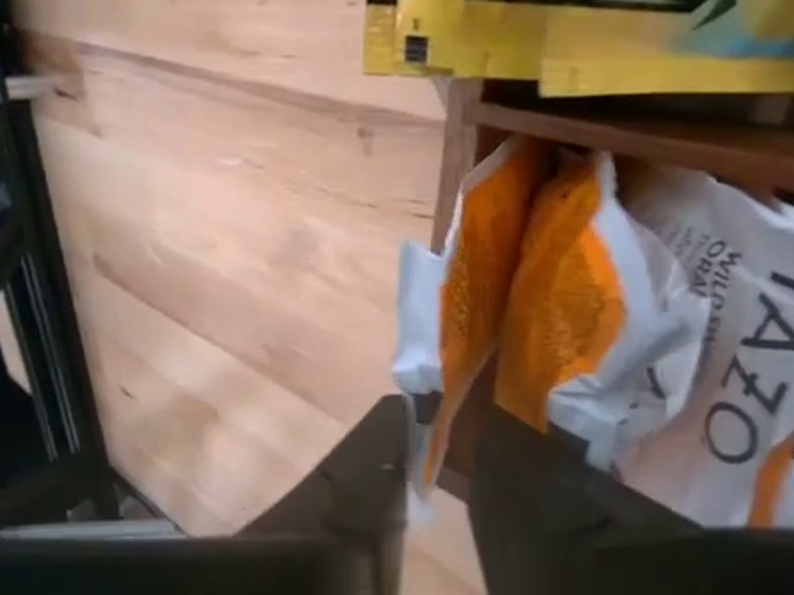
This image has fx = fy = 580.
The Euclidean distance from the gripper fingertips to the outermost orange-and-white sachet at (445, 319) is 0.026 metres.
